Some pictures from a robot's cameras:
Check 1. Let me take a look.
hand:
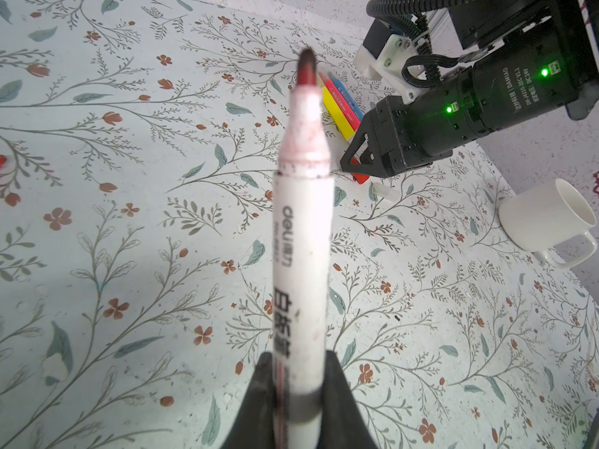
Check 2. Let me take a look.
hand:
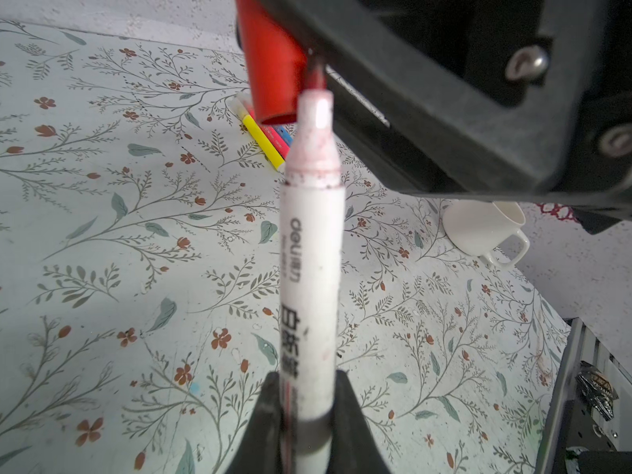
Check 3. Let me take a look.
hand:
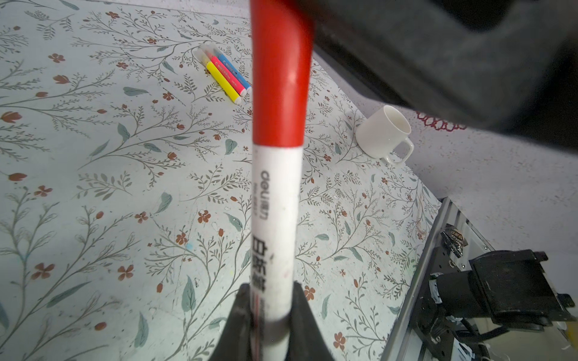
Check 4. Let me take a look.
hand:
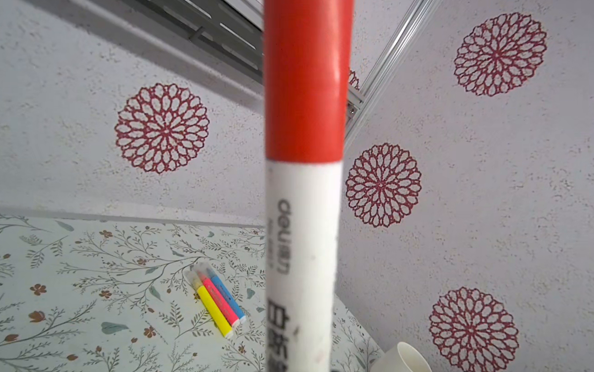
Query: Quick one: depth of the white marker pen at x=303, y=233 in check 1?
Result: 58 mm
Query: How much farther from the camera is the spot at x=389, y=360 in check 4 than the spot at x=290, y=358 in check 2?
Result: 498 mm
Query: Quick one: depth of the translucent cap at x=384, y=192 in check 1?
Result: 355 mm
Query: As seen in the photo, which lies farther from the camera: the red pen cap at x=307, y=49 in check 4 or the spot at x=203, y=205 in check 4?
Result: the spot at x=203, y=205 in check 4
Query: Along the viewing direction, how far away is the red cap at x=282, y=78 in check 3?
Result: 53 mm
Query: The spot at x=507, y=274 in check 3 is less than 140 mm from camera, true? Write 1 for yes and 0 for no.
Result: 0
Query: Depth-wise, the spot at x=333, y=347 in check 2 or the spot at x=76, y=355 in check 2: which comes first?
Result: the spot at x=333, y=347 in check 2
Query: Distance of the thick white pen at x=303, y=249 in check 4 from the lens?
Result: 61 mm
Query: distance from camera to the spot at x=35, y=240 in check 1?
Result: 178 mm
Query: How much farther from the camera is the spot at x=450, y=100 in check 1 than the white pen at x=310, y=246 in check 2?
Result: 156 mm
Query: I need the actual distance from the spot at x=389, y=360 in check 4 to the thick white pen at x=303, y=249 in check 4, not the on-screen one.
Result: 612 mm
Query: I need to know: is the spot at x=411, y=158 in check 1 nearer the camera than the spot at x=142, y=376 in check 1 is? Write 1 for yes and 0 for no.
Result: 0
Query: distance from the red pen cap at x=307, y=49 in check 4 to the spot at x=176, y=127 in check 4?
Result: 590 mm
